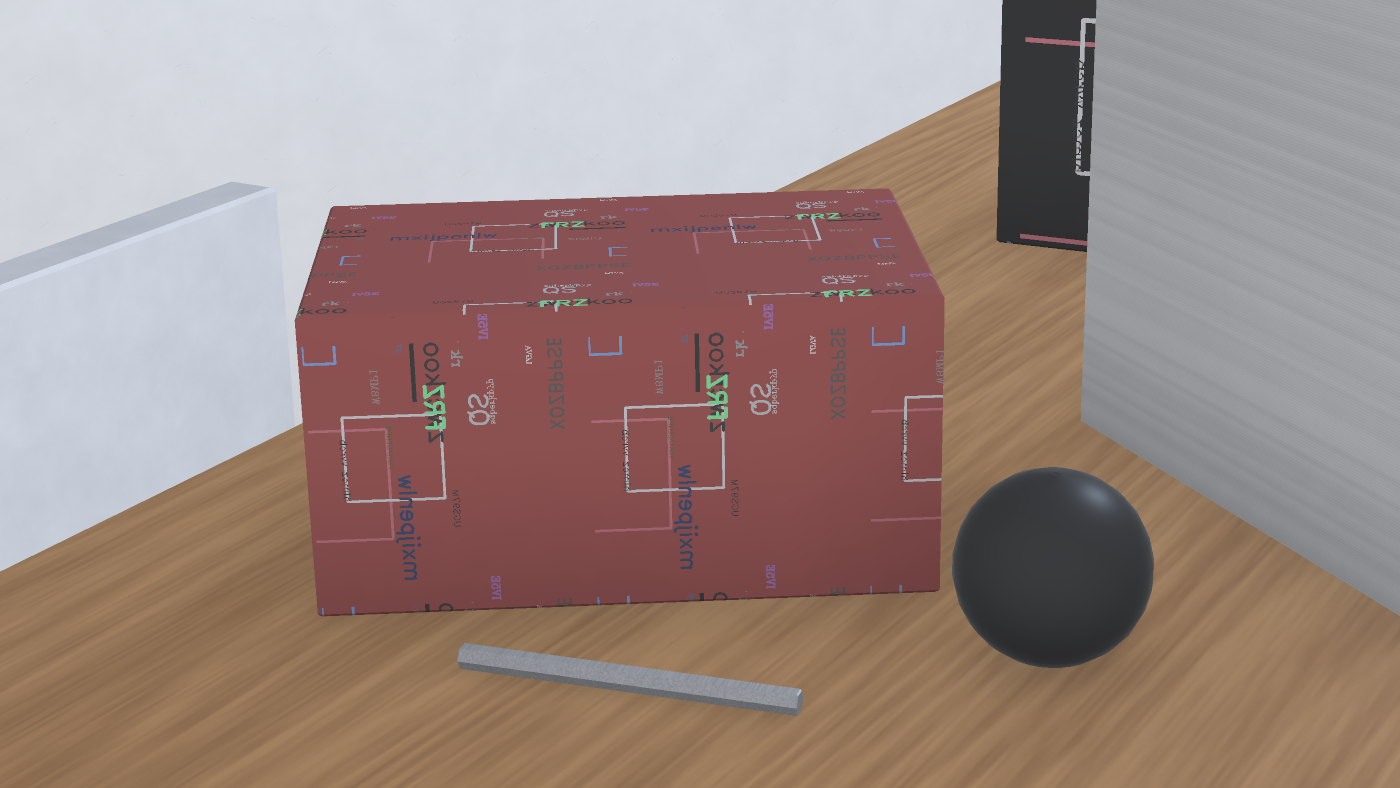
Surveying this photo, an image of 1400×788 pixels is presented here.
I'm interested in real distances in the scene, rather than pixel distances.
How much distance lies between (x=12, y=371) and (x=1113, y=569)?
5.381ft

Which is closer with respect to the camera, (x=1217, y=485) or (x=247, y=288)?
(x=1217, y=485)

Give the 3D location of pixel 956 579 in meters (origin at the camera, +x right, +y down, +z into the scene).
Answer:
(0.051, 0.037, 0.482)

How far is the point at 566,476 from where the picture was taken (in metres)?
0.507

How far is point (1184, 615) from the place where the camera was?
0.509m

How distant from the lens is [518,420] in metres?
0.502

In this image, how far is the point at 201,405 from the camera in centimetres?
218.5

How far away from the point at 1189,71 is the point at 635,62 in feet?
8.284

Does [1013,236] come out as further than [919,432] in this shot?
Yes

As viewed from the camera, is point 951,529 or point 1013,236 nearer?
point 951,529

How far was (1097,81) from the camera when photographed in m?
0.586

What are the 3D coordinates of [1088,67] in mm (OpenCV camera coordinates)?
(118, -99, 736)

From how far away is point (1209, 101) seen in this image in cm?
54.4

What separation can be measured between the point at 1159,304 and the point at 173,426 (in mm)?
1684

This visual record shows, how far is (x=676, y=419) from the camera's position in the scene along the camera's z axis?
50.4 centimetres

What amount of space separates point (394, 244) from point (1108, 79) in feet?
0.576

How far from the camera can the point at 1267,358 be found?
537 mm

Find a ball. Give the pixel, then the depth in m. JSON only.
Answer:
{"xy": [1053, 567], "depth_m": 0.465}
